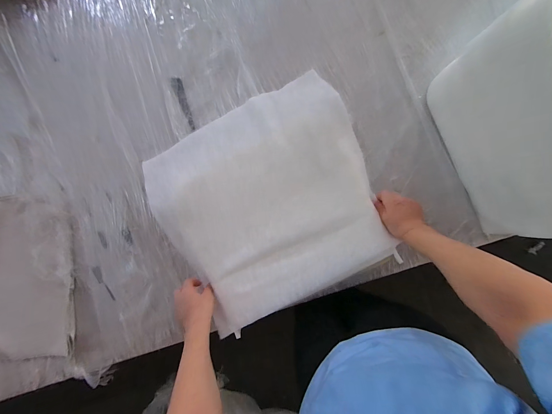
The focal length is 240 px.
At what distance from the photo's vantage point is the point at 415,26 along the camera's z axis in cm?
62.5

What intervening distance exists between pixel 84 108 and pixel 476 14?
3.510ft

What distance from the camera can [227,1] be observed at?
2.117ft

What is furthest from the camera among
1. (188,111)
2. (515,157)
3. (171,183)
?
(188,111)

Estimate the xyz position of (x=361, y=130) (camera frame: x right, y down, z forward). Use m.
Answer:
(0.227, -0.202, 0.629)

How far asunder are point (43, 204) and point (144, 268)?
1.135 feet

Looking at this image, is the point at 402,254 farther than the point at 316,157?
Yes

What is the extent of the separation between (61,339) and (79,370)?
0.11m

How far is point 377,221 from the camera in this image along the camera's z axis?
0.56 meters

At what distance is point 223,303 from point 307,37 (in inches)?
28.99

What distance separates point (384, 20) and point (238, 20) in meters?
0.39

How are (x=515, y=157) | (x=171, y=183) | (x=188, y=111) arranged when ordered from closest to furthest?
1. (x=515, y=157)
2. (x=171, y=183)
3. (x=188, y=111)

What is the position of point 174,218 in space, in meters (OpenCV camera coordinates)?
(-0.251, 0.028, 0.586)

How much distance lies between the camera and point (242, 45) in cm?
65.0

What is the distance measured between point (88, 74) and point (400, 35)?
867mm

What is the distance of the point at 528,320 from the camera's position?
0.30m

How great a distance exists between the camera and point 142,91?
0.67 m

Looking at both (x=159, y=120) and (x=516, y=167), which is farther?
(x=159, y=120)

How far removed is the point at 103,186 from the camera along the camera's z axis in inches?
26.77

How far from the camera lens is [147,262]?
2.234 ft

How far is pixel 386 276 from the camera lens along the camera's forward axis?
0.64 m

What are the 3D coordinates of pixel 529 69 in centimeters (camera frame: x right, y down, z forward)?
(41.0, -22.2, 38.3)

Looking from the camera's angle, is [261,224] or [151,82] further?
[151,82]
